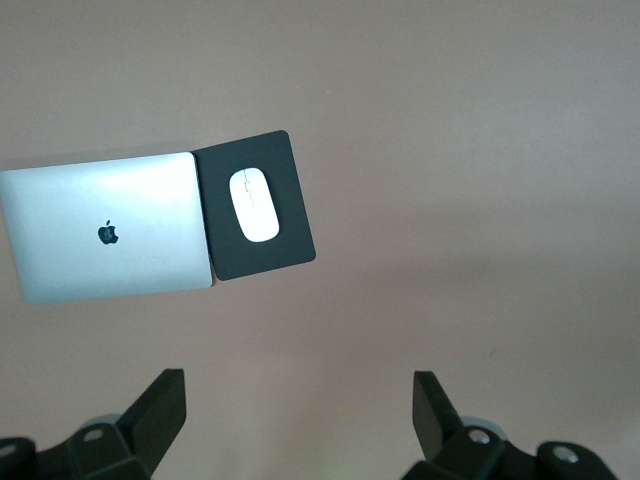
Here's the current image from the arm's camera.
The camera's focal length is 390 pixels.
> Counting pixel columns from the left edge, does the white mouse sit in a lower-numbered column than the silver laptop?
no
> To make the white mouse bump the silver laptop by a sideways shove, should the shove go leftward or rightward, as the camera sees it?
leftward
